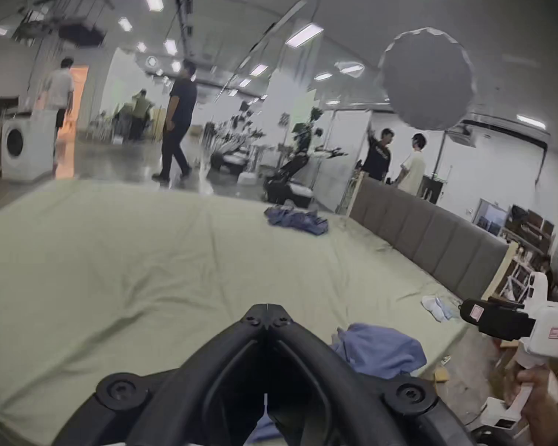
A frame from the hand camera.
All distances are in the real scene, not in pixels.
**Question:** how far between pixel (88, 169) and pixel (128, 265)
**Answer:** Estimated: 309.6 cm.

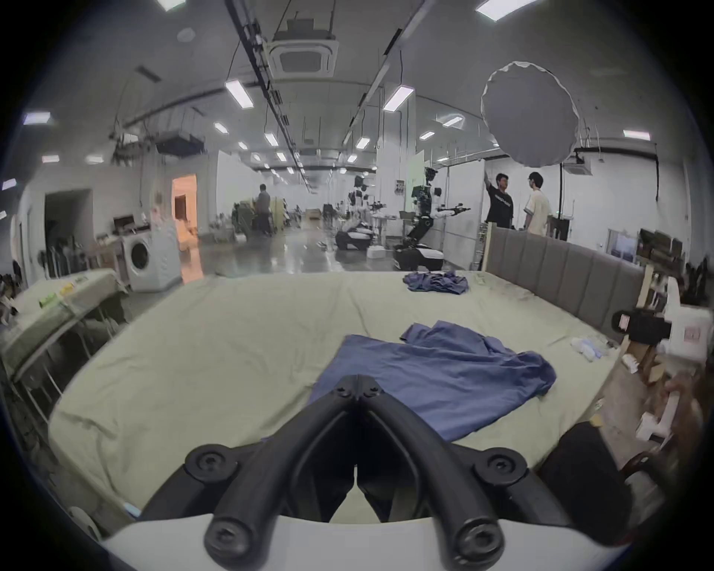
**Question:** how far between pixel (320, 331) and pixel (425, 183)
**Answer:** Estimated: 293.1 cm.

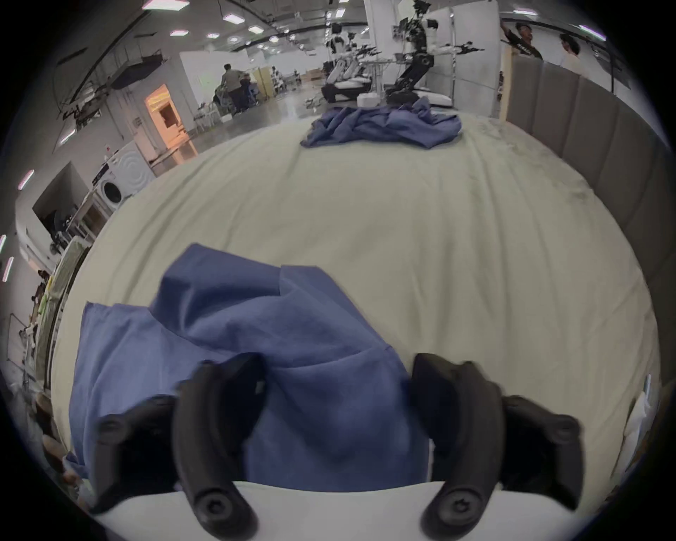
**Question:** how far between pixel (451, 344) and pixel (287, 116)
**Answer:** Estimated: 356.8 cm.

